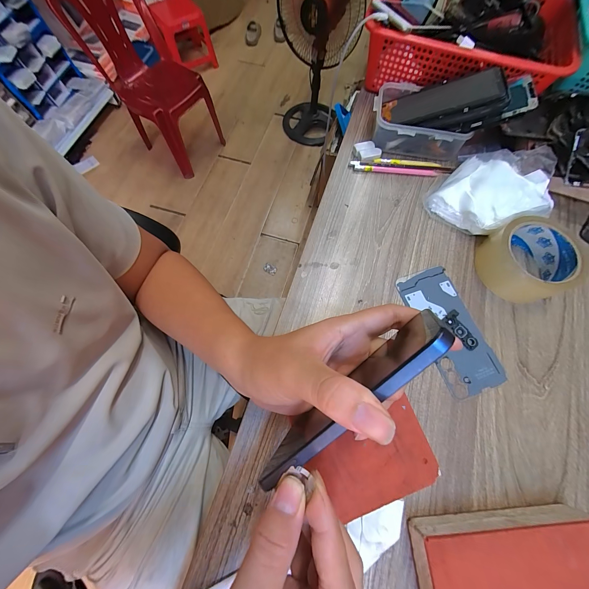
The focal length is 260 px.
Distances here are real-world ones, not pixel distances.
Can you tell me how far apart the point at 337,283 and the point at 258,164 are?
1.205 metres

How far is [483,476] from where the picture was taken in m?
0.263

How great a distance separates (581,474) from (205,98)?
1.567m

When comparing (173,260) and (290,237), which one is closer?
(173,260)

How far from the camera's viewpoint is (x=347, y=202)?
0.374m

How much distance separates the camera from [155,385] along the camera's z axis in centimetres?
33.9

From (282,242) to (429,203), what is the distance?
868 mm

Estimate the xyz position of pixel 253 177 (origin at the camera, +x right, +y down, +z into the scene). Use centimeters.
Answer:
(-19.7, -56.5, 124.6)

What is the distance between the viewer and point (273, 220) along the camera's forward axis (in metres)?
1.231

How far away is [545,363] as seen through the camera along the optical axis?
0.302 m

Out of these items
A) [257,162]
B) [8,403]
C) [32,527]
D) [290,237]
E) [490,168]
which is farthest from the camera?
[257,162]

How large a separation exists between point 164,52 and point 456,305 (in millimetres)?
1554

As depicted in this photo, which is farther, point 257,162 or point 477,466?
point 257,162

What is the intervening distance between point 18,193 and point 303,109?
158.9 cm

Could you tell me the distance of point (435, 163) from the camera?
1.299 feet

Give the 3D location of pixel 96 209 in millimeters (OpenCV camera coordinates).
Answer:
(-195, -84, 254)

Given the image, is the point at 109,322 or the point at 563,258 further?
the point at 563,258

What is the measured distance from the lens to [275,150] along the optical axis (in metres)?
1.315

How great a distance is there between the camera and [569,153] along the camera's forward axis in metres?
0.336

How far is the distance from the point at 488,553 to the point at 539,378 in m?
0.188

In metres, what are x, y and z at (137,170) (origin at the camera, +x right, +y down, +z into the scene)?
(-0.754, -0.593, 1.236)

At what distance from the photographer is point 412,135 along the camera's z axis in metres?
0.365

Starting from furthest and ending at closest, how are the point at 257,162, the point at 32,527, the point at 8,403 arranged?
the point at 257,162 > the point at 32,527 > the point at 8,403
